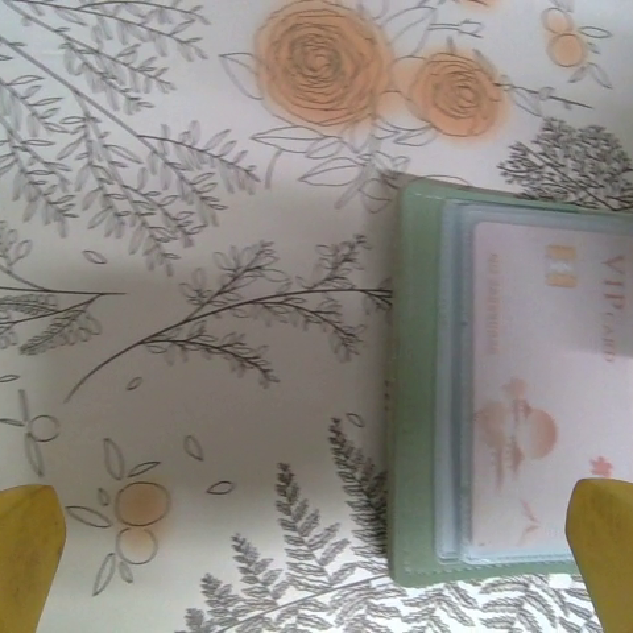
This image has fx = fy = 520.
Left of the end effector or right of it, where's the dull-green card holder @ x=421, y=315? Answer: It's right for the dull-green card holder @ x=421, y=315.
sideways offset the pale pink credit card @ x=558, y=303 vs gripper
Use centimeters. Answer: Maybe 6.9 centimeters right.
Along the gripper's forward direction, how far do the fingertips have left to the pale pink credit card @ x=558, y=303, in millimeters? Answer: Approximately 62 millimeters.
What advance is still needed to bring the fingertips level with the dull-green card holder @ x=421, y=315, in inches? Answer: 2.2 inches.
